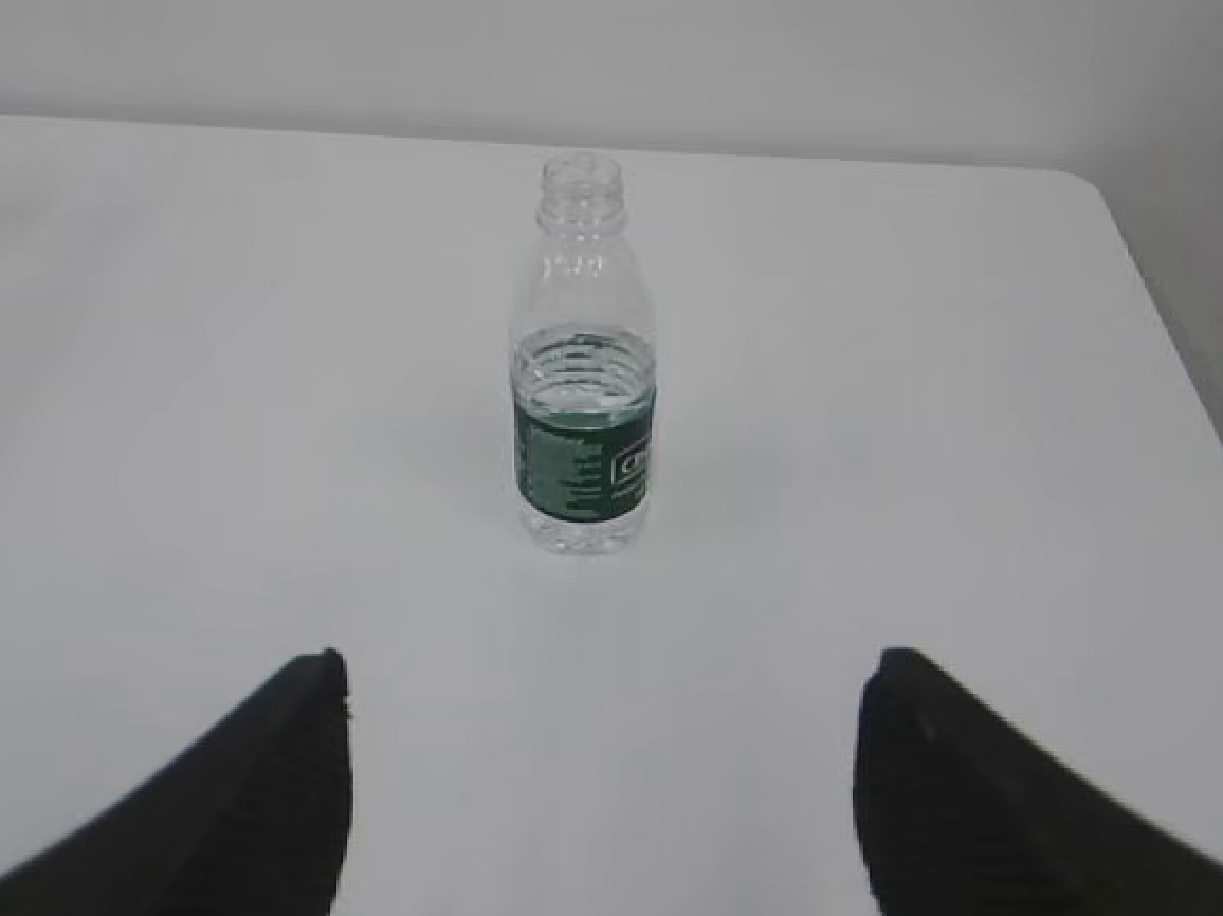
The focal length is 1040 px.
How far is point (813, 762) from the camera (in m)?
0.408
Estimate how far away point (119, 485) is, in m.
0.507
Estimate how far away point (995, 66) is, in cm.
71.3
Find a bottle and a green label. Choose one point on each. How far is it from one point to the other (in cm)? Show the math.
Bottle: at (585, 358), depth ≈ 41.7 cm
Green label: at (585, 474), depth ≈ 44.5 cm
Offset across the image ≈ 4.7 cm
Depth offset = 44.5 - 41.7 = 2.8 cm
Total distance = √(offset across the image² + depth offset²) = √(4.7² + 2.8²) = 5.5 cm
